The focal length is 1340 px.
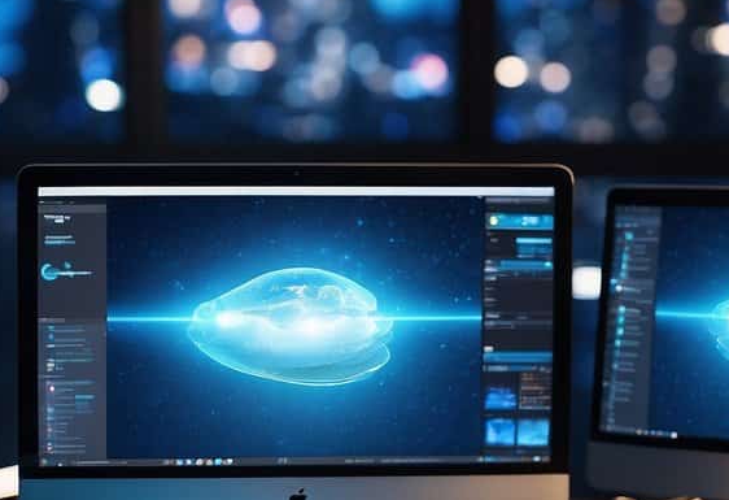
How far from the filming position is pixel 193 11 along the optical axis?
2.80m

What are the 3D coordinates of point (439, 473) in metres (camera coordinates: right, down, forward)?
(0.09, 0.27, 1.62)

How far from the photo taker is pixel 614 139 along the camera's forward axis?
106 inches

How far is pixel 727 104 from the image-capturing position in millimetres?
2777

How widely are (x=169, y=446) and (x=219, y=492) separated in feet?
0.27

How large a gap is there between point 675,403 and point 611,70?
1.26 metres

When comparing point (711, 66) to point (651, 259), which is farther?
point (711, 66)

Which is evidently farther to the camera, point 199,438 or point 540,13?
point 540,13

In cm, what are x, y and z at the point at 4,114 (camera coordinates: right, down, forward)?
(-76, -28, 282)

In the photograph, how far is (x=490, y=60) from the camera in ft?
8.89

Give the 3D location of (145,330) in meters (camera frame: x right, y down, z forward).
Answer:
(-0.26, 0.10, 1.61)

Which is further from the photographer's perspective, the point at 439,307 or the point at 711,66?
the point at 711,66

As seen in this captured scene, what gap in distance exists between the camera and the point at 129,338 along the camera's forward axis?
1608mm

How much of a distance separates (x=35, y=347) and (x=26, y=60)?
1460 mm

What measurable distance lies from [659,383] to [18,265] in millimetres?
850

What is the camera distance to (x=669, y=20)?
2.92m

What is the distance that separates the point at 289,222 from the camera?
1.64 m

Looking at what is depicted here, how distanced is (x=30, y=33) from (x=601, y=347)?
5.37 ft

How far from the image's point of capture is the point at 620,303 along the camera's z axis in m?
1.82

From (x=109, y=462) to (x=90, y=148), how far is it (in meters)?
1.23

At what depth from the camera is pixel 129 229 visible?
1.62 meters
